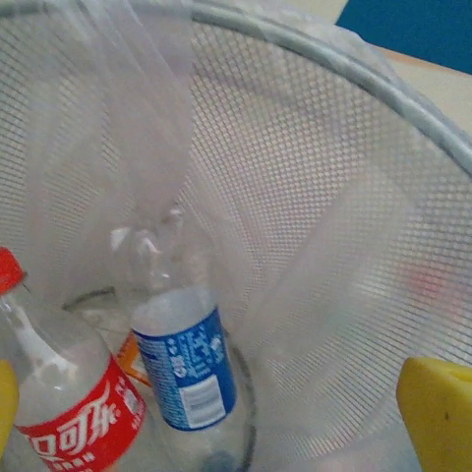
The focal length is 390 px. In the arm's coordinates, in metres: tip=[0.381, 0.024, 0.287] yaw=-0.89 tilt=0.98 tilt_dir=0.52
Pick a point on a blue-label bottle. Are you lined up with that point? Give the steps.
Blue-label bottle: pixel (185, 369)
Spot straight below the gripper: (147, 421)
Error right in the image ≈ 0.020 m
Error up in the image ≈ 0.028 m
Image right, in the arm's axes = (cos(yaw), sin(yaw)) = (cos(-0.89), sin(-0.89)) = (0.629, -0.777)
Image up, in the arm's axes = (-sin(yaw), cos(yaw)) = (0.777, 0.629)
Move = error right × image right + error up × image up = 0.020 × (0.629, -0.777) + 0.028 × (0.777, 0.629) = (0.034, 0.002) m
Target = tip + move = (0.381, 0.024) + (0.034, 0.002) = (0.415, 0.026) m
Length of the move = √(0.034² + 0.002²) = 0.034 m
Lined up (within 0.02 m)? 0.034 ≥ 0.02, so no
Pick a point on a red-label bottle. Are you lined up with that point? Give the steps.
Red-label bottle: pixel (77, 398)
Spot straight below the gripper: (147, 421)
Error right in the image ≈ -0.039 m
Error up in the image ≈ 0.009 m
Image right, in the arm's axes = (cos(yaw), sin(yaw)) = (cos(-0.89), sin(-0.89)) = (0.629, -0.777)
Image up, in the arm's axes = (-sin(yaw), cos(yaw)) = (0.777, 0.629)
Move = error right × image right + error up × image up = -0.039 × (0.629, -0.777) + 0.009 × (0.777, 0.629) = (-0.018, 0.036) m
Target = tip + move = (0.381, 0.024) + (-0.018, 0.036) = (0.363, 0.060) m
Length of the move = √((-0.018)² + 0.036²) = 0.040 m
Lined up (within 0.02 m)? 0.040 ≥ 0.02, so no
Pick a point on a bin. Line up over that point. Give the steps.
Bin: pixel (436, 138)
Spot straight below the gripper: (147, 421)
Error right in the image ≈ 0.089 m
Error up in the image ≈ 0.088 m
Image right, in the arm's axes = (cos(yaw), sin(yaw)) = (cos(-0.89), sin(-0.89)) = (0.629, -0.777)
Image up, in the arm's axes = (-sin(yaw), cos(yaw)) = (0.777, 0.629)
Move = error right × image right + error up × image up = 0.089 × (0.629, -0.777) + 0.088 × (0.777, 0.629) = (0.124, -0.014) m
Target = tip + move = (0.381, 0.024) + (0.124, -0.014) = (0.505, 0.010) m
Length of the move = √(0.124² + (-0.014)²) = 0.125 m
Lined up before the move (within 0.02 m)? 0.125 ≥ 0.02, so no
